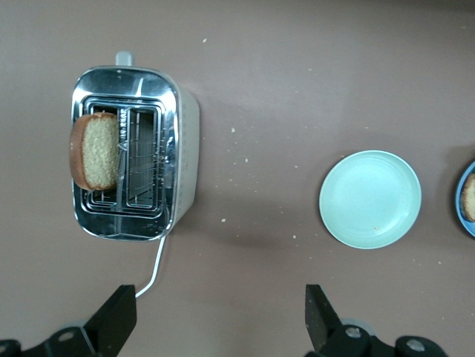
(1) With respect to the pale green plate at <369, 198>, what is the relative position of the toaster at <182, 133> along the camera's left/right, up/down and forward/back axes? (in cm)
Solution: 34.2 cm to the left, 10.3 cm up, 16.4 cm back
(2) Is the width of the pale green plate at <369, 198> small enough for fingers that open to 12 cm? Return a boolean.
Solution: false
